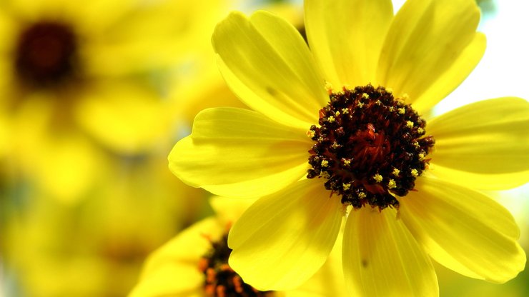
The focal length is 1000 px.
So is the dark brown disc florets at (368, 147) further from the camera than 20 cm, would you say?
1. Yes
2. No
2

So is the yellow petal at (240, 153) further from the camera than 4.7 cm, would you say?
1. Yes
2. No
1

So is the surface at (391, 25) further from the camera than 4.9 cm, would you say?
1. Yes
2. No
1

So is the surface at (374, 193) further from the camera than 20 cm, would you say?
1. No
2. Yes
1

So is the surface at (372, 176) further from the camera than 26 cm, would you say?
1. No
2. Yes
1

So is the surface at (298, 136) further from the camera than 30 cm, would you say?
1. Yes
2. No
2

